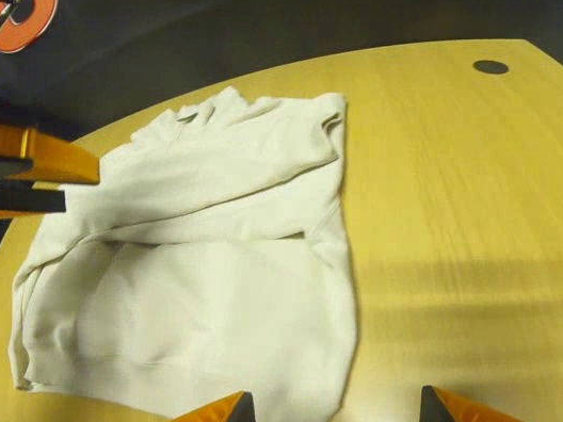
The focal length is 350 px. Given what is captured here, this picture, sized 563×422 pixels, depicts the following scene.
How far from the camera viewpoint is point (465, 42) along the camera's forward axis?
50.4 centimetres

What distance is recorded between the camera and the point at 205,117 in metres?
0.53

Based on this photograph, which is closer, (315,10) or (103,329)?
(103,329)

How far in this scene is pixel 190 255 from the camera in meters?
0.30

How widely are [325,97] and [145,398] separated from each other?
430 millimetres

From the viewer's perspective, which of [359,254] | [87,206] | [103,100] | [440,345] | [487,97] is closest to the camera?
[440,345]

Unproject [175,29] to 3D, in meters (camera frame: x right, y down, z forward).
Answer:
(-0.217, -0.395, 0.547)

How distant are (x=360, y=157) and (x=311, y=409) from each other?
0.908ft

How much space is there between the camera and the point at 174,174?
1.437 ft

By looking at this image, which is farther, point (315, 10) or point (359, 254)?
point (315, 10)

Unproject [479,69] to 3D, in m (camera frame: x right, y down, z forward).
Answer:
(0.288, -0.257, 0.418)

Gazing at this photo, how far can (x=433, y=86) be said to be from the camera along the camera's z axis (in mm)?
413

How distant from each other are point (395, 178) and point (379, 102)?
16.7 centimetres

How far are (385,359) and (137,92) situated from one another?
0.74 meters

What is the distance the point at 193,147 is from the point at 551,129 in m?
0.47

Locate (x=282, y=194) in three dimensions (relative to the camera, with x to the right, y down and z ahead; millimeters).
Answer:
(0, -18, 326)

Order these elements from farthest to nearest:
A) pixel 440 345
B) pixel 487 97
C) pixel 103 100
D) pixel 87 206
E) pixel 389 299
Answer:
pixel 103 100, pixel 87 206, pixel 487 97, pixel 389 299, pixel 440 345

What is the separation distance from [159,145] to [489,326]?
0.52m

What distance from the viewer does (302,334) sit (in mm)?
230

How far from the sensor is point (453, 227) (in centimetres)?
25.4

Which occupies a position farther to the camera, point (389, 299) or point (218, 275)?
point (218, 275)

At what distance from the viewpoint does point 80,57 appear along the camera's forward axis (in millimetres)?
581

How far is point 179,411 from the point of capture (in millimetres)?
215
